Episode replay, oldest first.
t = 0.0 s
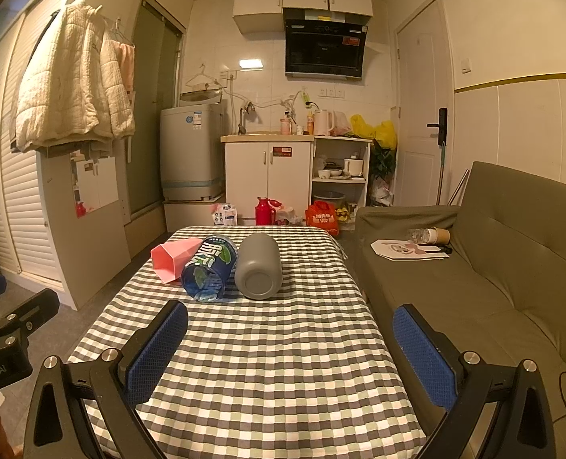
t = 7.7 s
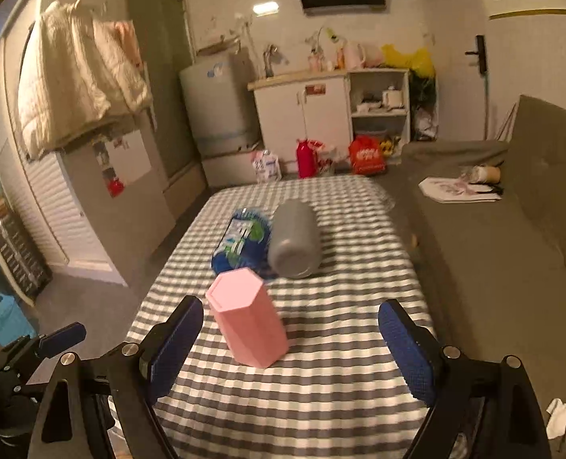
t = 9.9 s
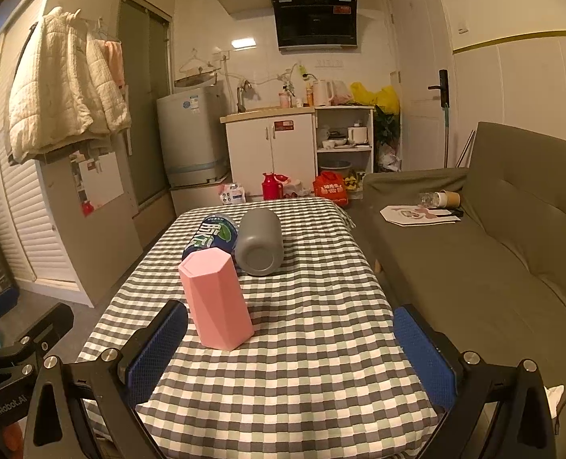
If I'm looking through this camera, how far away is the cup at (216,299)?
around 21.5 centimeters

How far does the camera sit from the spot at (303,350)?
around 22.8 centimeters

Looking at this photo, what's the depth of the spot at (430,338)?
around 7.1 centimeters

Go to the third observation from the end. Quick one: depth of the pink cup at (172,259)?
around 39.0 centimeters

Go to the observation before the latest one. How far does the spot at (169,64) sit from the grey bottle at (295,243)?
around 207.6 centimeters

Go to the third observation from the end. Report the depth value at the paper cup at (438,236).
around 101.2 centimeters

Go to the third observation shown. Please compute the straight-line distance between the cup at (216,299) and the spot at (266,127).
around 185.1 centimeters

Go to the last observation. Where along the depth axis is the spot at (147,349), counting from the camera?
around 6.9 centimeters

